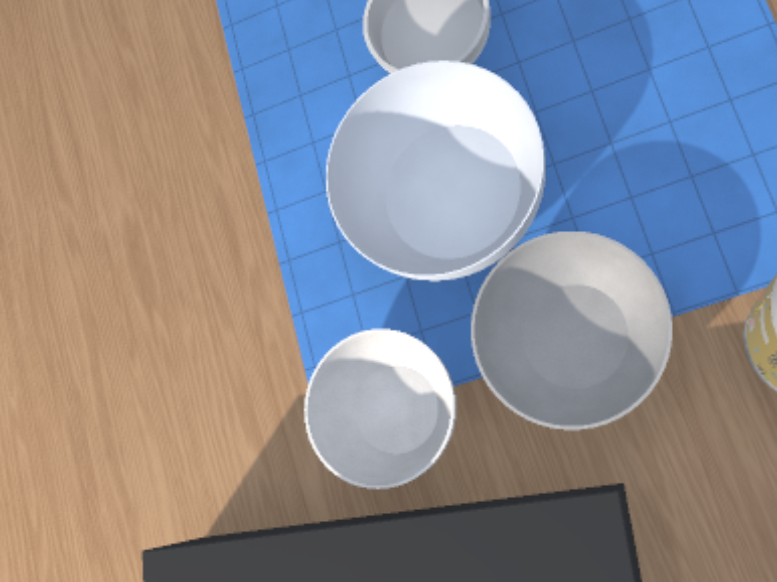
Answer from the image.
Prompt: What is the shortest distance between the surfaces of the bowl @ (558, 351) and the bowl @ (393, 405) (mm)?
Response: 17 mm

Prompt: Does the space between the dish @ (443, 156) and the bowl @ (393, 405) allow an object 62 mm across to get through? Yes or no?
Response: no

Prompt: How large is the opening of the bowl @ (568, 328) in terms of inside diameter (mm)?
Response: 102 mm

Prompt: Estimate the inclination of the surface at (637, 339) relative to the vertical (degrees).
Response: 55 degrees

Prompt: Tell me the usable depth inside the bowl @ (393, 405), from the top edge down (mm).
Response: 34 mm

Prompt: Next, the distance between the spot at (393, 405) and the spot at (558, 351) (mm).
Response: 102 mm

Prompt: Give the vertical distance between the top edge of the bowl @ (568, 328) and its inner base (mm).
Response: 36 mm

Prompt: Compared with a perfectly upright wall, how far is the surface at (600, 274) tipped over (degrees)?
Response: 51 degrees

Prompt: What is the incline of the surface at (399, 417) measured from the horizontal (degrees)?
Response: 0 degrees

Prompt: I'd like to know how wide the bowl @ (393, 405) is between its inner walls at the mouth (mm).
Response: 83 mm

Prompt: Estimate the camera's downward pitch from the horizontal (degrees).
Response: 70 degrees

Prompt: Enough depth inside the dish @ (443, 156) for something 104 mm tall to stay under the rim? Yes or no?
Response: no

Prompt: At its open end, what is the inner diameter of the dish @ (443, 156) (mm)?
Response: 124 mm

